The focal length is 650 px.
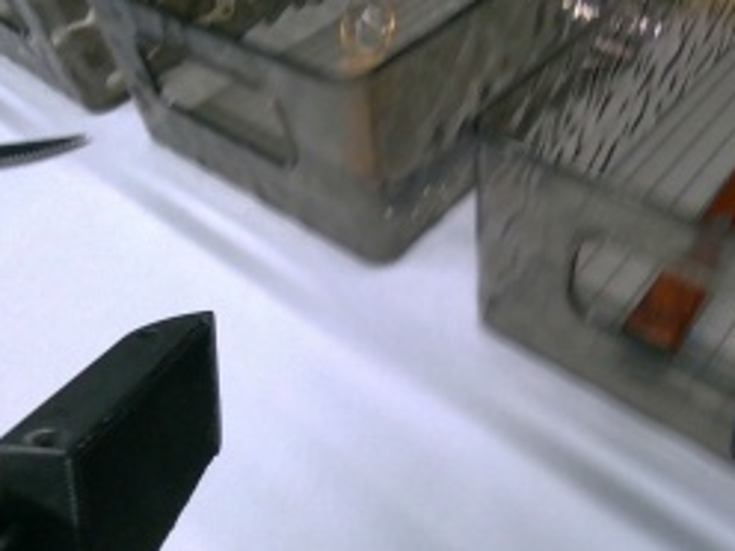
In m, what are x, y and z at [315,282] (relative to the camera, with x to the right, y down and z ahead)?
(-0.018, 0.003, 0.236)

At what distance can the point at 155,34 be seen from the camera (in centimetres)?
23.7

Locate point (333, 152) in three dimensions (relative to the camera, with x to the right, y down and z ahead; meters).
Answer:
(-0.010, -0.039, 0.206)

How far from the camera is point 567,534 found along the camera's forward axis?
0.533ft

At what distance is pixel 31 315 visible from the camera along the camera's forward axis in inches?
9.60

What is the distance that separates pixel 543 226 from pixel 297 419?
9.4 cm

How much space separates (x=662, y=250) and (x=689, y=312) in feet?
0.207

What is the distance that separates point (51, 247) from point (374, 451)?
16.5 centimetres

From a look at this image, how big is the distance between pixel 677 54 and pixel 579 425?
16.5 centimetres

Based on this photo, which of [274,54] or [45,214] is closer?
[274,54]

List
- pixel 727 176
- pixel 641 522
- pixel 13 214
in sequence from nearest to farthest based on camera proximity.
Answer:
pixel 641 522 → pixel 727 176 → pixel 13 214

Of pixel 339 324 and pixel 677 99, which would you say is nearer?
pixel 339 324

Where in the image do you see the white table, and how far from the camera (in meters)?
(271, 431), 0.196 meters

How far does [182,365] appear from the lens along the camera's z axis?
8.3 centimetres

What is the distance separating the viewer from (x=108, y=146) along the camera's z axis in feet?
1.025

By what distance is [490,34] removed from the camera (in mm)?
216

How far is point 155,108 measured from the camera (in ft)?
0.927

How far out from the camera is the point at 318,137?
0.206m
